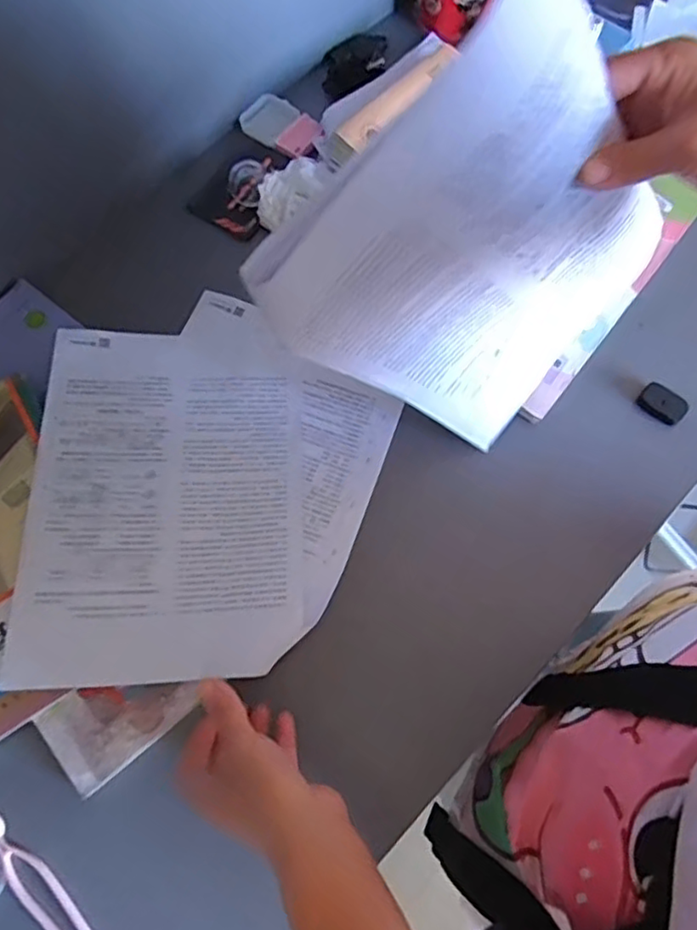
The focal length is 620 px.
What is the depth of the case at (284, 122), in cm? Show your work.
Opposite edges: (246, 109), (314, 146)
Physical size ≈ 8.2 cm
Size in pixels = sqrt((314 - 246)^2 + (146 - 109)^2) = 77 px
Depth = focal length * physical size / size in pixels = 620 * 8.2 / 77 = 66.0 cm
